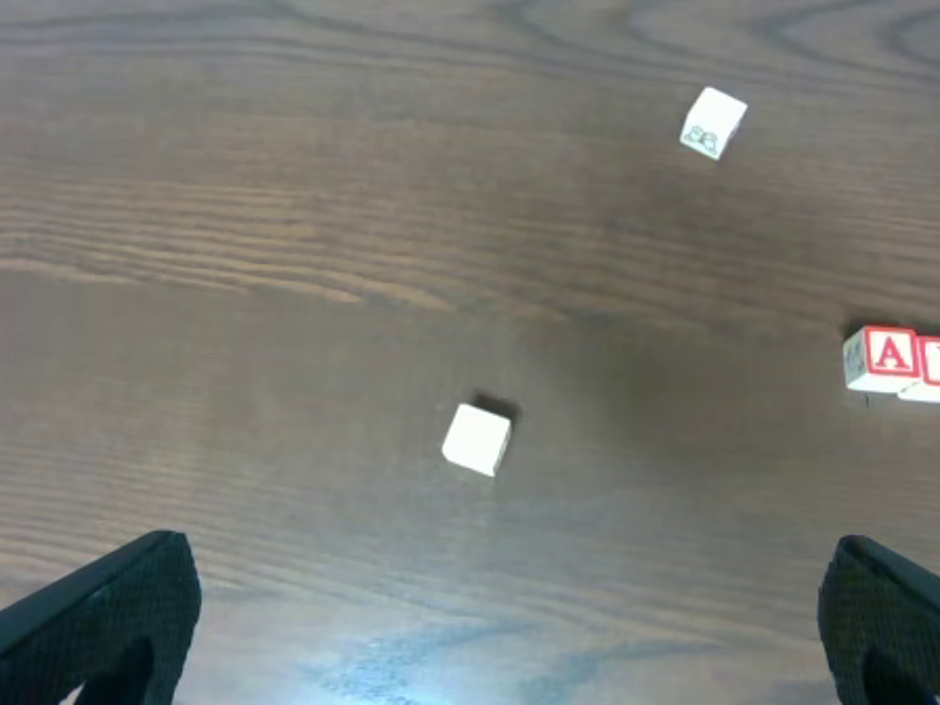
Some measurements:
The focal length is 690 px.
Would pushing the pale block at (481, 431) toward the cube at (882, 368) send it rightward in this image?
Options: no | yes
yes
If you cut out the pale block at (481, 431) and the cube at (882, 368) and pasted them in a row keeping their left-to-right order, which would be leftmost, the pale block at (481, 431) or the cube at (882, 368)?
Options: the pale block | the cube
the pale block
